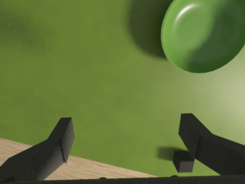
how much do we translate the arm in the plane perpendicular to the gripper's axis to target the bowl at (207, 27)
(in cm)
In the plane at right angles to the fingers, the tool must move to align with the bowl by 13.4cm to the right and 8.4cm up.
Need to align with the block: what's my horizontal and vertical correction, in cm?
The horizontal and vertical correction to target the block is 12.1cm to the right and 15.3cm down.
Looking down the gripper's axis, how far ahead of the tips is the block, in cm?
Measured along the approach axis, the fingertips are short of the block by 9.6cm.
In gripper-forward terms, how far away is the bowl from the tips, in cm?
The gripper's remaining advance to be level with the bowl is 13.2cm.
